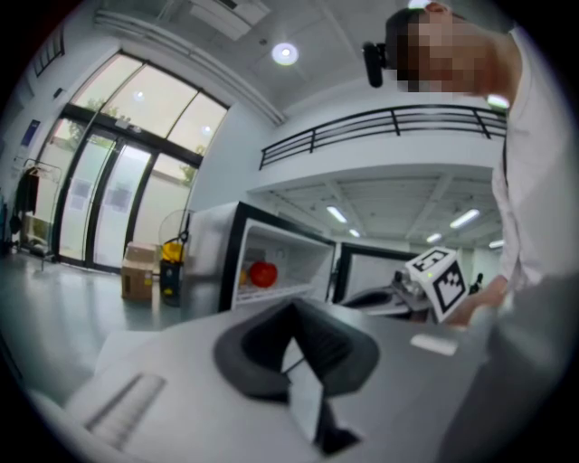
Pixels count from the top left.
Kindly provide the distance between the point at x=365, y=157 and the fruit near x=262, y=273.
Around 78.0 in.

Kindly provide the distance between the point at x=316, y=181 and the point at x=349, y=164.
Around 24.8 in.

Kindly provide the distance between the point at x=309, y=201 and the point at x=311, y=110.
Around 95.4 in.

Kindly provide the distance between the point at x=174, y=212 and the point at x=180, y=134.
Around 66.2 in.

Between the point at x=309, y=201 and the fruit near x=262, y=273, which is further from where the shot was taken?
The point at x=309, y=201.

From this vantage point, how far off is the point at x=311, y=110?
Around 110.1 in.

